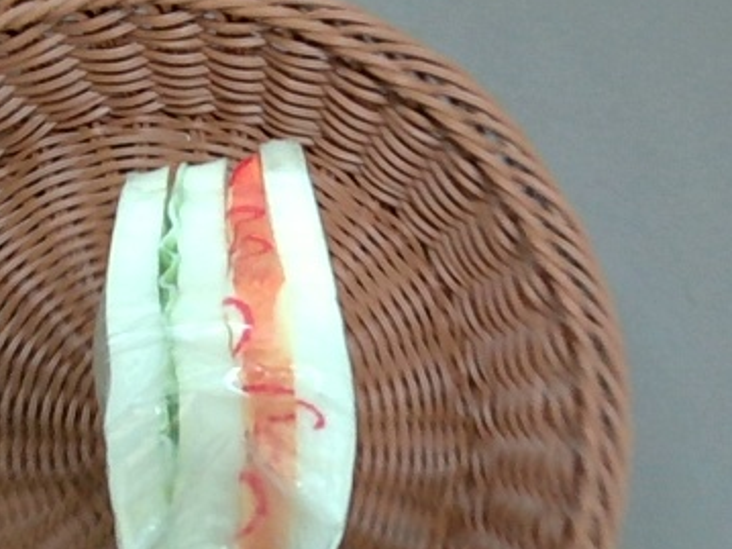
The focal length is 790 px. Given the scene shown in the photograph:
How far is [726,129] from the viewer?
322 mm

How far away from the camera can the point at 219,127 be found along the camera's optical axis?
0.28m

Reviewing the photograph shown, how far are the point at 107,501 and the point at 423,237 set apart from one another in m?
0.15

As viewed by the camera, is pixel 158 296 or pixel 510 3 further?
pixel 510 3

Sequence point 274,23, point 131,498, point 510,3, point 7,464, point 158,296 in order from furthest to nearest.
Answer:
point 510,3 → point 7,464 → point 274,23 → point 158,296 → point 131,498

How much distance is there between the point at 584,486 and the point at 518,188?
0.309 ft

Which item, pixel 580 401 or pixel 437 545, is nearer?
pixel 580 401

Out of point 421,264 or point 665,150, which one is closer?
point 421,264

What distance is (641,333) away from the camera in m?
0.32

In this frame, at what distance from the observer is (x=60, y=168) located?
0.884 ft

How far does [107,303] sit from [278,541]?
6.3cm

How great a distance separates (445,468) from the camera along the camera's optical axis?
0.29 meters

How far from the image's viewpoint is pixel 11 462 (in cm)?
26.8

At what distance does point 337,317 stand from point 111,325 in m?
0.05

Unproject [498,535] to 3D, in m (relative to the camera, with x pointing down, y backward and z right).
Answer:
(0.091, -0.274, 0.046)

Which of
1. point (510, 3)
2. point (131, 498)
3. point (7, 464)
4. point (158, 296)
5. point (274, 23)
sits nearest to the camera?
point (131, 498)

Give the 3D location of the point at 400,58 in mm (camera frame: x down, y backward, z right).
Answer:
(-64, -245, 10)

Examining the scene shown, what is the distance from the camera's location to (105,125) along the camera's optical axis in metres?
0.27

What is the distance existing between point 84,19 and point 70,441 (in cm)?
14.1

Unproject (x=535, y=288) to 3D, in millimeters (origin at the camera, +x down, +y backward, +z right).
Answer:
(5, -256, 52)

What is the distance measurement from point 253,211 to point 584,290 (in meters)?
0.12

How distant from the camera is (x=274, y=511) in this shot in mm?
136

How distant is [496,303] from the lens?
0.895ft
